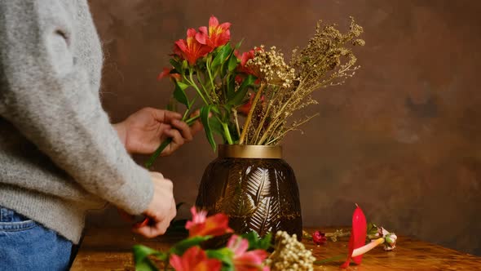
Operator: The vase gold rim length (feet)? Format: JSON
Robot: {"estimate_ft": 0.3}
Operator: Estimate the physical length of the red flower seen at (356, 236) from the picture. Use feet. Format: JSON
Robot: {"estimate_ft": 0.3}
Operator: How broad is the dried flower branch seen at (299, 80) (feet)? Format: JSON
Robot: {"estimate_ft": 0.4}
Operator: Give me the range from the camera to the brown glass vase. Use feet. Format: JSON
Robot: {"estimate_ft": 4.2}
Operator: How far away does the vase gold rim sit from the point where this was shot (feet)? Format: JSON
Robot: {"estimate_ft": 4.3}
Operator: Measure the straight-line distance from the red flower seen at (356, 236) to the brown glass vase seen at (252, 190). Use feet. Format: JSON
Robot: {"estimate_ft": 0.6}
